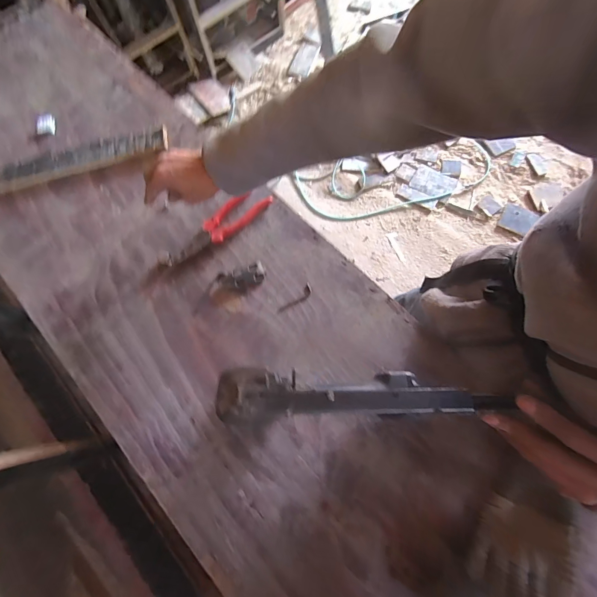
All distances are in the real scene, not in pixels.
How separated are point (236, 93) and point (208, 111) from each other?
220 mm

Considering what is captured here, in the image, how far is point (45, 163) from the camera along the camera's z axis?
616mm

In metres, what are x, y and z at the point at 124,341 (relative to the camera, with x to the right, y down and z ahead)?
(-0.280, 0.069, 0.521)

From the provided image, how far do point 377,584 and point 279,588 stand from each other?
0.12 meters

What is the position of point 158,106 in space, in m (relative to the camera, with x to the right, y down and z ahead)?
(-0.274, -0.376, 0.635)

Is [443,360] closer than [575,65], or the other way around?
[575,65]

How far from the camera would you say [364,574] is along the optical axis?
1.337 feet

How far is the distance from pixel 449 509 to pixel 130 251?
2.016 ft

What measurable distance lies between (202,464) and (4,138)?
742mm

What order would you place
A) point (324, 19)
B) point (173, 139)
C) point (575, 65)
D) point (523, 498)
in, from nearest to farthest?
point (575, 65), point (523, 498), point (173, 139), point (324, 19)

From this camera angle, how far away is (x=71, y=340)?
1.681 ft

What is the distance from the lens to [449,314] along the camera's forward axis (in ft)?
1.50

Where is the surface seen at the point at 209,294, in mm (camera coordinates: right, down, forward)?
(-145, -6, 528)

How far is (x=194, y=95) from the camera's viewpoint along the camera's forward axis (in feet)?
5.59

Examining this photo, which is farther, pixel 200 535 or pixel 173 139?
pixel 173 139

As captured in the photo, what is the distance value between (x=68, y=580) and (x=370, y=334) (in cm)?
69.6

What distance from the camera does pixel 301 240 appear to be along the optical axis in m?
0.55

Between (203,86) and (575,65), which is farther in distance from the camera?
(203,86)

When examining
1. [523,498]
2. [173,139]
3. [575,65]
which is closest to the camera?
[575,65]

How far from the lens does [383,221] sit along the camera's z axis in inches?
60.13

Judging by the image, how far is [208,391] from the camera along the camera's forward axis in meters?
0.48

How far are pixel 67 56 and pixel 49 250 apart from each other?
1.578 ft

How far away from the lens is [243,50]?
71.62 inches
